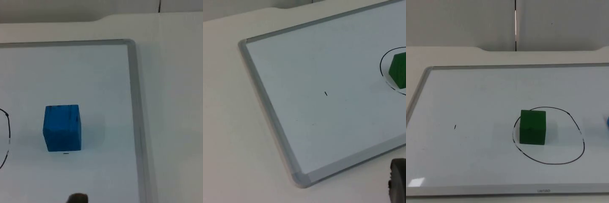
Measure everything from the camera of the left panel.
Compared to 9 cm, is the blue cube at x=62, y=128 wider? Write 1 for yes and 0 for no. 0
